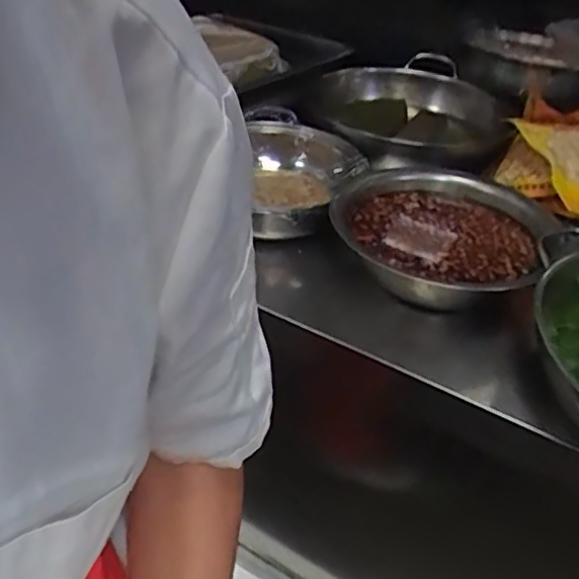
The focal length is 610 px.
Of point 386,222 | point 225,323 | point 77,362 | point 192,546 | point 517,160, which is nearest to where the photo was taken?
point 77,362

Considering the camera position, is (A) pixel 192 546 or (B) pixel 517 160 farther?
(B) pixel 517 160

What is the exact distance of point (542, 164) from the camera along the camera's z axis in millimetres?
824

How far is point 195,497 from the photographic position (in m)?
0.374

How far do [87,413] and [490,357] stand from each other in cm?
55.7

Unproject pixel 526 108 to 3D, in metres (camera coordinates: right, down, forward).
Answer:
(0.360, -0.274, 0.922)

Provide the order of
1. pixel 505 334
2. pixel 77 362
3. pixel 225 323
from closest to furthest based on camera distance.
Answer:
pixel 77 362
pixel 225 323
pixel 505 334

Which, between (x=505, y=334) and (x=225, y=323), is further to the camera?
(x=505, y=334)

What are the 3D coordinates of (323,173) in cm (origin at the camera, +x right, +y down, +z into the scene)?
(4.8, -16.5, 86.6)

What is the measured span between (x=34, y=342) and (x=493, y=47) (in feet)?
3.510

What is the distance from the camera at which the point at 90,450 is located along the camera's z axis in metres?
0.211

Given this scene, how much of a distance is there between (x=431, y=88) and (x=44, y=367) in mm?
972

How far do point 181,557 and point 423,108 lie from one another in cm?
86.1

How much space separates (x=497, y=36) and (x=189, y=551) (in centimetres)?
102.6

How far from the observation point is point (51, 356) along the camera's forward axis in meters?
0.194

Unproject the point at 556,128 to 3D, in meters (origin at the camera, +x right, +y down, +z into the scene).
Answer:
(0.371, -0.224, 0.844)

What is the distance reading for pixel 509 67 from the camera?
105.0 centimetres

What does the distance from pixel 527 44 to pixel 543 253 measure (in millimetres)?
561

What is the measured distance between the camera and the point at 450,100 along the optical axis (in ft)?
3.532

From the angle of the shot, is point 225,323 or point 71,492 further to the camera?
point 225,323

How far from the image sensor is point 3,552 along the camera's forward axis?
0.202m

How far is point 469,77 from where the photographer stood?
106.4 cm

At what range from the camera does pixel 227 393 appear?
1.076 feet
